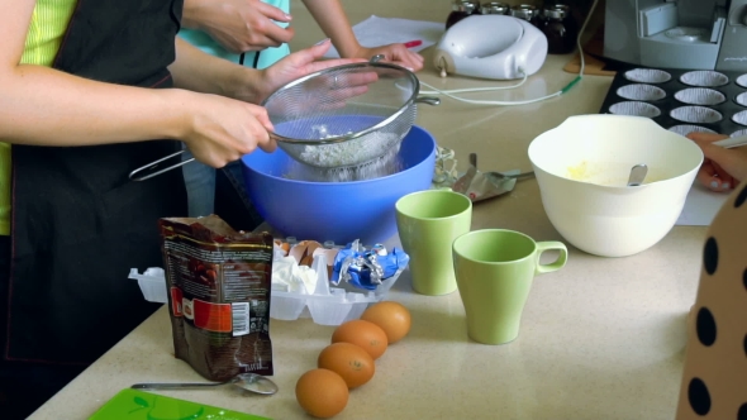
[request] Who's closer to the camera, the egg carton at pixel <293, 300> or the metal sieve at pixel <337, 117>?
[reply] the egg carton
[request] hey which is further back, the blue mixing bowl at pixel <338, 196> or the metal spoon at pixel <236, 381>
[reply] the blue mixing bowl
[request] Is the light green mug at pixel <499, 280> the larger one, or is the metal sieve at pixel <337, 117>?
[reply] the metal sieve
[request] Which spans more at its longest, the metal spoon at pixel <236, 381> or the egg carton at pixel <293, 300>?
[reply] the egg carton
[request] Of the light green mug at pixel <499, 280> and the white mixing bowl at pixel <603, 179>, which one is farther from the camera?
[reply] the white mixing bowl
